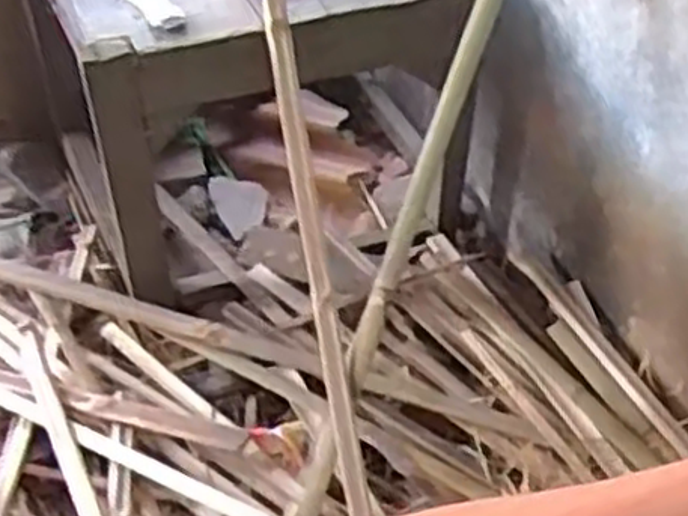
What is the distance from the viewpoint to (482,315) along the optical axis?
123.7 cm

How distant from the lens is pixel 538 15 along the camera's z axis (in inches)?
44.30

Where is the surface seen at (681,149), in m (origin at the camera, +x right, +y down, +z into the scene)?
(0.318, -0.102, 0.957)

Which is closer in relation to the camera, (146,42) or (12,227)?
(146,42)

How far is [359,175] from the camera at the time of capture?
143.1cm

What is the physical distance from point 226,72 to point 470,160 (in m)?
0.372

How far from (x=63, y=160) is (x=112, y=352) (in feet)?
1.091

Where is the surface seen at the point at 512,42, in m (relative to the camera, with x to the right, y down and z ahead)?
(0.194, -0.245, 1.181)

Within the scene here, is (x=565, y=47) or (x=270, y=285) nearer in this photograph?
(x=565, y=47)

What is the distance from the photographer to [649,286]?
43.11 inches

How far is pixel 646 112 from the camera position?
3.219 ft

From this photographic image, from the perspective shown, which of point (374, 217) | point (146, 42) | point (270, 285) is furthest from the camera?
point (374, 217)

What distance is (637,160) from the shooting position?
3.330 feet

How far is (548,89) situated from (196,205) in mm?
506

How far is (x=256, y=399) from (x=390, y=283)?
0.251m

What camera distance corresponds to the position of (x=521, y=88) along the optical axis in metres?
1.190

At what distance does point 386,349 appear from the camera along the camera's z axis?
1183mm

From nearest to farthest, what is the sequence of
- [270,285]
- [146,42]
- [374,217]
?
[146,42]
[270,285]
[374,217]

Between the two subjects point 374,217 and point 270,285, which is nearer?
point 270,285

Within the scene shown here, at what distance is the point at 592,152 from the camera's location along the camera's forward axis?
1.104 meters

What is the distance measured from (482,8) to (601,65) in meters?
0.171

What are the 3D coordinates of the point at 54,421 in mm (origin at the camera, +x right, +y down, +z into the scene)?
(-290, 168, 1098)

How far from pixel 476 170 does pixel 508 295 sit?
6.61 inches
